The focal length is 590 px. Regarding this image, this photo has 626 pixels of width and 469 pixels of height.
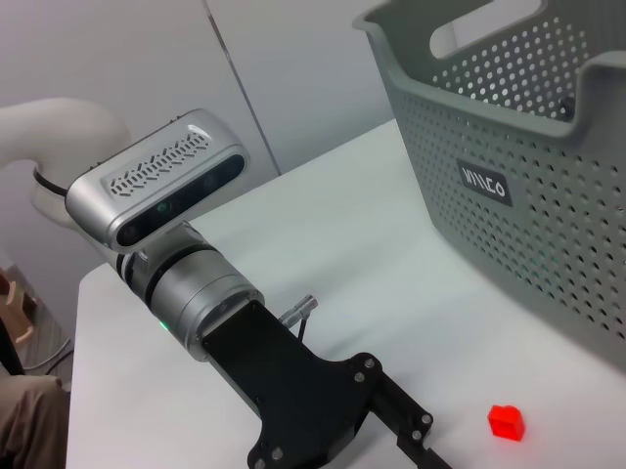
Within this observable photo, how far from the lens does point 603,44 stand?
0.550 metres

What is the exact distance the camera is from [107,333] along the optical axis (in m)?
0.620

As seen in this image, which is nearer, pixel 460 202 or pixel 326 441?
pixel 326 441

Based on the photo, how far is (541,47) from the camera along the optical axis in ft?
1.792

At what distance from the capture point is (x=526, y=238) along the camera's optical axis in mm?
356

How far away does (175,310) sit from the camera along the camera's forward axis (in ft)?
1.200

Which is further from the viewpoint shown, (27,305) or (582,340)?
(27,305)

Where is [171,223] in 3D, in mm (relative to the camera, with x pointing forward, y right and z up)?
(330, -82, 8)

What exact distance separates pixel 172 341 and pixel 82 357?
0.110 meters

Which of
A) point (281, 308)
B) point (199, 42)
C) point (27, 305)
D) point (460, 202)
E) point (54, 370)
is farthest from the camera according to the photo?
point (27, 305)

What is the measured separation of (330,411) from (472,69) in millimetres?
356

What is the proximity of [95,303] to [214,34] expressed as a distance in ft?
1.246

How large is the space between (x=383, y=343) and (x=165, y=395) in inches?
7.42

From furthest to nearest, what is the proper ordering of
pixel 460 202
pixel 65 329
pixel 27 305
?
1. pixel 27 305
2. pixel 65 329
3. pixel 460 202

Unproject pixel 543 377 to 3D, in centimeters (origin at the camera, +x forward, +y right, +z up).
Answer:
(36.5, 13.7, -8.6)

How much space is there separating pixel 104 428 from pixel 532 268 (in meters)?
0.355

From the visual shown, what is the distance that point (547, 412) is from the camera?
343 millimetres

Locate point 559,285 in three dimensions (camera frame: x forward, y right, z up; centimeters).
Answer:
(35.0, 14.1, -2.9)

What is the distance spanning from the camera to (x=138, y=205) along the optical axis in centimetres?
31.2

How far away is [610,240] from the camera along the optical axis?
0.939ft

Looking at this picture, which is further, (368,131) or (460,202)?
(368,131)

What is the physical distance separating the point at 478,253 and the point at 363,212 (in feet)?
0.690

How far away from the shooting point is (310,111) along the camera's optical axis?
867mm
